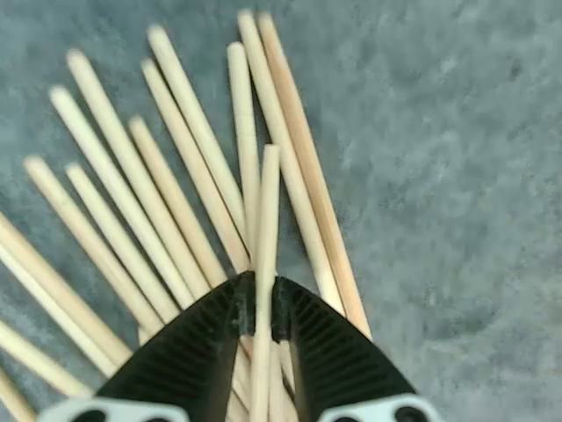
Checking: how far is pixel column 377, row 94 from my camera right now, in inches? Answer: 5 in or so.
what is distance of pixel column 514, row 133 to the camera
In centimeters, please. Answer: 12 cm from the camera.
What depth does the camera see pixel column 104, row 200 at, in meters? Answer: 0.13 m.
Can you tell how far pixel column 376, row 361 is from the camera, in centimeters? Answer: About 9 cm from the camera.
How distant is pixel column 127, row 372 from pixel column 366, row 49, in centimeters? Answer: Somewhere around 10 cm.
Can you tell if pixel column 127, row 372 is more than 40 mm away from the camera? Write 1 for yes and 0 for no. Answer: 1
